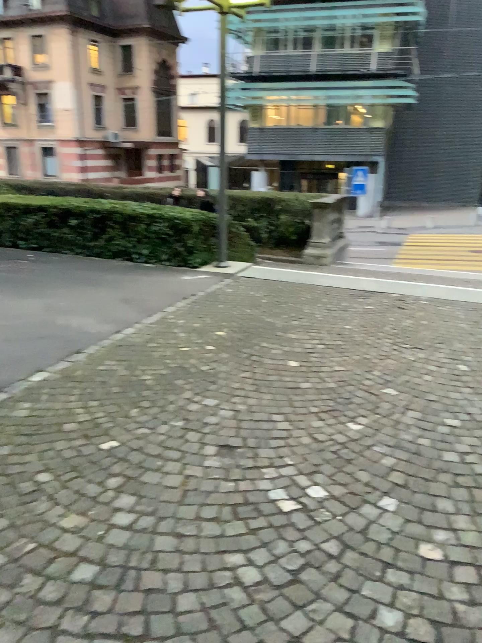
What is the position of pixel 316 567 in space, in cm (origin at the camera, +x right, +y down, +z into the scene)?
(29, 97, 204)

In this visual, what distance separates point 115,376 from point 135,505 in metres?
1.48

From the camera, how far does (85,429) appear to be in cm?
301

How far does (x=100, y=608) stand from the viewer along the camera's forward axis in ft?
6.02

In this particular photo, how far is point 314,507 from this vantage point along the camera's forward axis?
7.87 ft

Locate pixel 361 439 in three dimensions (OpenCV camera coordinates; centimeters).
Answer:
(68, 70, 300)

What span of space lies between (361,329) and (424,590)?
3.12m

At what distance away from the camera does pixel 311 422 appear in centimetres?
319

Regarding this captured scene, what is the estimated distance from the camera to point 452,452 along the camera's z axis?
2.91 meters

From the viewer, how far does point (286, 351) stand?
14.2 feet

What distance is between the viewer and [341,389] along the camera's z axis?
3656 mm

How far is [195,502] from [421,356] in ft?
8.38

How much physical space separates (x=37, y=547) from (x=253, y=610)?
89cm

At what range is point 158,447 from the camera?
2.85 meters

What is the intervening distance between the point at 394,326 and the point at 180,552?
344 centimetres

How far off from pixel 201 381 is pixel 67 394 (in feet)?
2.89

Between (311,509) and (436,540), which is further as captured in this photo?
(311,509)

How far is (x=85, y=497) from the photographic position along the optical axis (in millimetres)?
2410

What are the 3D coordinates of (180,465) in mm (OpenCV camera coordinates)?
(-300, 760, 2699)
